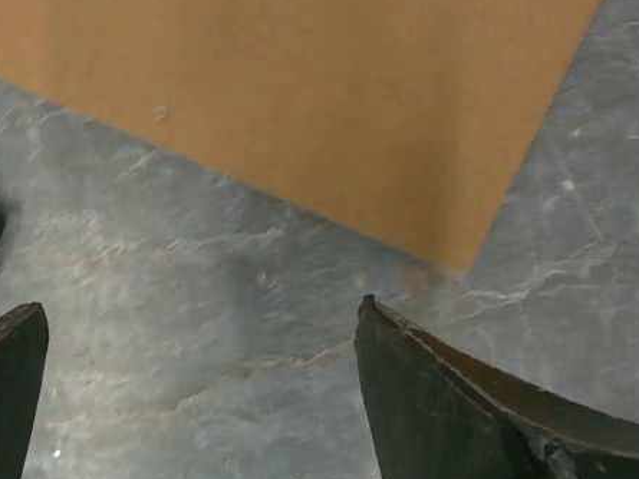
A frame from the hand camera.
So how far is point <217, 463> from point <184, 35> (inches)? Reply in plain English.
=> It's about 6.1in.
What distance is point <184, 35> from the camera at (inches)? Reply in plain English.
=> It's roughly 8.2in from the lens.
From the camera's point of view, is point <397, 114> more than 3.5in away? Answer yes or no.
=> yes
Determine whether point <78, 343> is located at a distance greater than 4in from the camera. Answer yes or no.
=> yes
Estimate the camera's range to point <629, 50>. [inches] Reply in plain English.
=> 8.4in, roughly.
What's the length of the vector from point <563, 128> to point <629, 50> (inches)? Reply in plain English.
=> Straight line: 1.2in.
Estimate the distance between the camera and point <28, 296>. [inches] Reply in plain English.
=> Around 8.7in.
How much distance separates the camera from point <217, 463> (inches)? Reply in plain English.
=> The depth is 8.9in.
